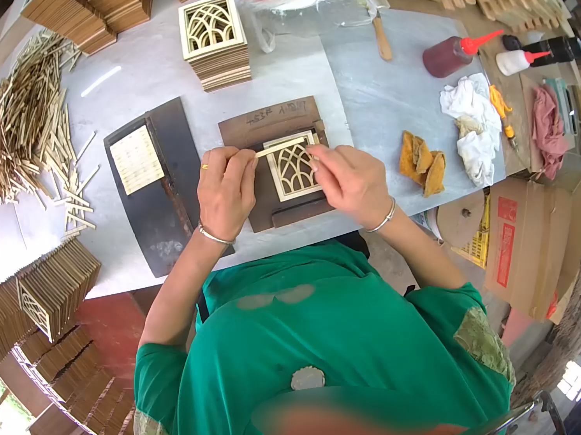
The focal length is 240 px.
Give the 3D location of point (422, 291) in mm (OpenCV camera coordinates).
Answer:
(182, 102, 281)

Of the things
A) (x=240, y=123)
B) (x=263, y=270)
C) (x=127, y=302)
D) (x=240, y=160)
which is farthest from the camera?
(x=127, y=302)

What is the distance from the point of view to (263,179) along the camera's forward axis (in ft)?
1.107

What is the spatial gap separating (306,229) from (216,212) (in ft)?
0.504

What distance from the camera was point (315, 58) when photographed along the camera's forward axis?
310mm

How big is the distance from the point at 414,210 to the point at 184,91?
16.98 inches

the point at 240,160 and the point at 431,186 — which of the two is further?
the point at 431,186

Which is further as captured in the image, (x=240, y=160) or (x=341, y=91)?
(x=341, y=91)

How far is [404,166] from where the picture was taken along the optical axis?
349 millimetres

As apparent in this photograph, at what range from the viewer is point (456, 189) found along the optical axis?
39.0cm

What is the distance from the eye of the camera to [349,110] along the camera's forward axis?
34.2 cm

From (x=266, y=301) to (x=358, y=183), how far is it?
16.3 cm

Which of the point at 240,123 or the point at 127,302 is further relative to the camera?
the point at 127,302

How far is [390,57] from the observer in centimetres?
32.4

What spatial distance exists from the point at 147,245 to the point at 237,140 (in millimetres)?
233

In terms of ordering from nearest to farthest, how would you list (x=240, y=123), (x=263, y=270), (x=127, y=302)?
(x=240, y=123) → (x=263, y=270) → (x=127, y=302)

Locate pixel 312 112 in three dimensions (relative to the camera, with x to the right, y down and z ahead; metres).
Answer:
(0.032, -0.151, 0.320)

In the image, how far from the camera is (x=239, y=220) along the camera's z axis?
28.8 centimetres

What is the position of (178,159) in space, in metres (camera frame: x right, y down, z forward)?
(-0.169, -0.088, 0.327)

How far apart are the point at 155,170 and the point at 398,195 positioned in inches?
15.66

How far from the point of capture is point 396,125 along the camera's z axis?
0.353 meters

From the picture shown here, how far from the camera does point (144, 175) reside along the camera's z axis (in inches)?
12.75

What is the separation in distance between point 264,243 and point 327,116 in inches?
8.64
